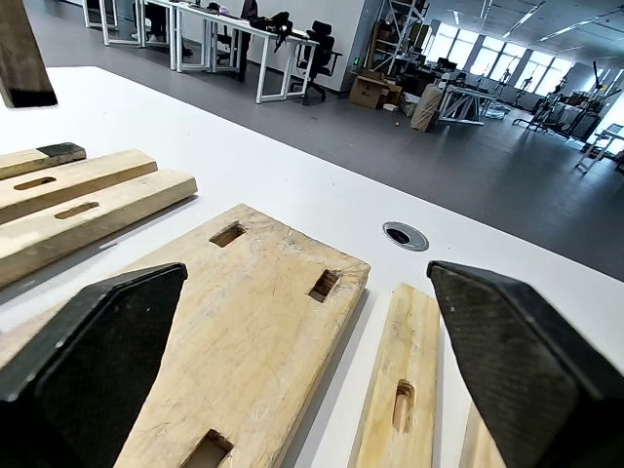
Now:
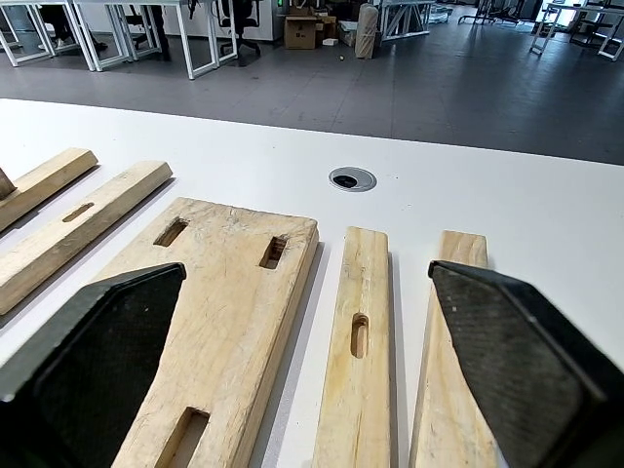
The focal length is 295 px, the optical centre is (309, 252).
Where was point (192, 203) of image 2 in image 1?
[253, 212]
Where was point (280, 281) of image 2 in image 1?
[327, 317]
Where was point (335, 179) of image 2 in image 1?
[388, 231]
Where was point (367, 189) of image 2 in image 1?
[418, 250]
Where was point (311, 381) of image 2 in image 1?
[337, 440]
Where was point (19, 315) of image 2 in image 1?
[54, 269]
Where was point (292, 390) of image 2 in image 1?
[314, 444]
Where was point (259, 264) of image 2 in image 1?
[309, 293]
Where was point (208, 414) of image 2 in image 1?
[230, 446]
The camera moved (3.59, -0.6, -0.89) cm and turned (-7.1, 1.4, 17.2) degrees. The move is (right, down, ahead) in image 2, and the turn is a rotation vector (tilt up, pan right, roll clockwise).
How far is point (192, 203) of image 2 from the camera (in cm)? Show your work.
Same point in image 1: (253, 212)
Lens distortion: small
With the camera's turn undone = (253, 212) rotated by (7.1, -1.4, -17.2) degrees = (229, 194)
Disparity in x = 229 − 192 = 37 px
Pixels from centre = 229 − 309 = -80 px
Depth = (focal length × move right − pixels from centre × move ahead) / disparity = (295 × 3.59 − (-80) × (-0.89)) / 37 = (1059.05 − 71.2) / 37 = 987.85 / 37 = 26.7 cm
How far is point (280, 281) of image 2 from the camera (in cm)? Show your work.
Same point in image 1: (327, 317)
Lens distortion: small
With the camera's turn undone = (327, 317) rotated by (7.1, -1.4, -17.2) degrees = (332, 273)
Disparity in x = 332 − 280 = 52 px
Pixels from centre = 332 − 309 = 23 px
Depth = (focal length × move right − pixels from centre × move ahead) / disparity = (295 × 3.59 − 23 × (-0.89)) / 52 = (1059.05 − (-20.47)) / 52 = 1079.52 / 52 = 20.8 cm
